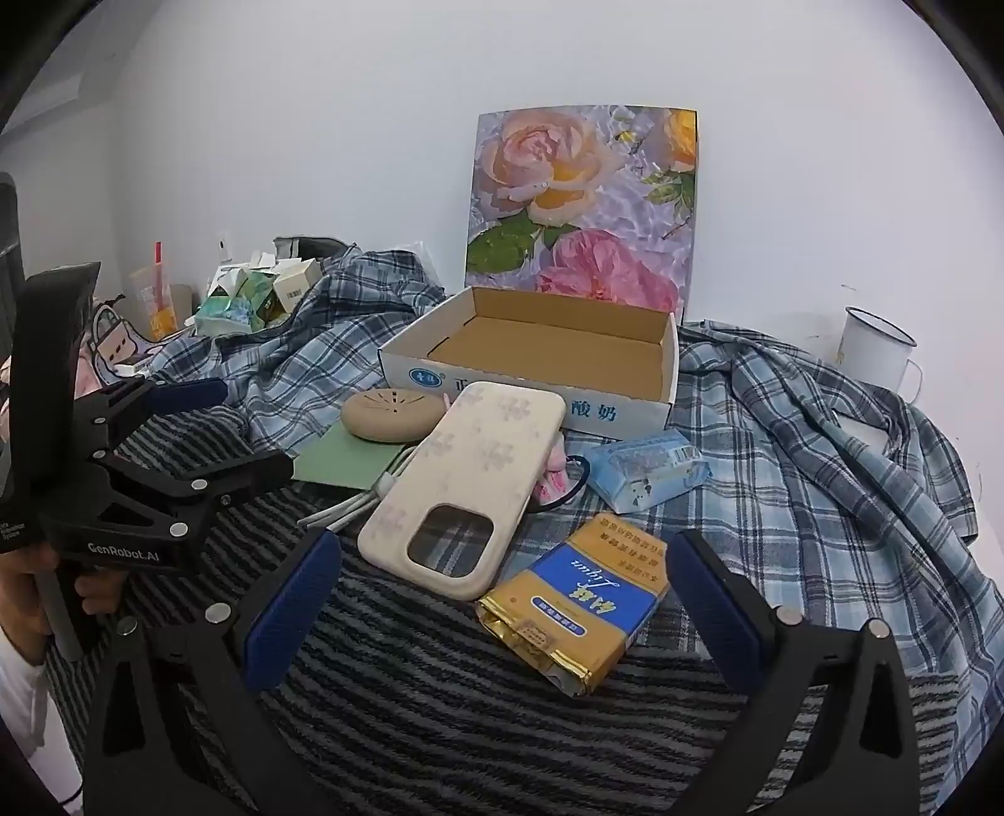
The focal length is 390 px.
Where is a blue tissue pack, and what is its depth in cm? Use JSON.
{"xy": [647, 477], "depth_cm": 20.8}
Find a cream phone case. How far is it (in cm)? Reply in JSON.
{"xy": [465, 484], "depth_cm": 20.0}
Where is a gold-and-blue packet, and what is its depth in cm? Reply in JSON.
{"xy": [578, 603], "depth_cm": 13.8}
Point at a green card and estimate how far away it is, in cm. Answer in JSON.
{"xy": [342, 465], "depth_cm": 22.4}
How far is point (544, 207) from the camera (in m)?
0.429
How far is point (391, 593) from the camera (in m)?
0.158
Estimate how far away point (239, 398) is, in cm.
33.2
